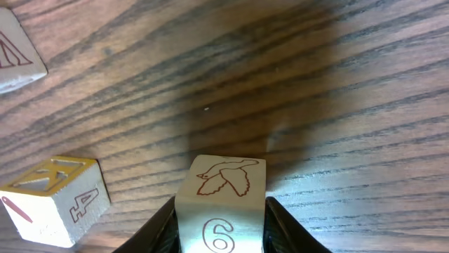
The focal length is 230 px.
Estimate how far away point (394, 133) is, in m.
0.082
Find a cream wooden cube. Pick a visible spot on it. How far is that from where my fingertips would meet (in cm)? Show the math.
Where the fingertips would meet: at (222, 209), depth ≈ 9.5 cm
Cream wooden cube: at (55, 199), depth ≈ 9.6 cm
Forward = object depth - fingertip depth = 9.6 - 9.5 = 0.1 cm
Right of the fingertips ≈ -7.1 cm
Down from the fingertips ≈ -0.3 cm
Total distance = √(forward² + right² + down²) = √(0.1² + (-7.1)² + (-0.3)²) = 7.1 cm
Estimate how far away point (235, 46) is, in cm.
8.2
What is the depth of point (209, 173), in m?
0.090
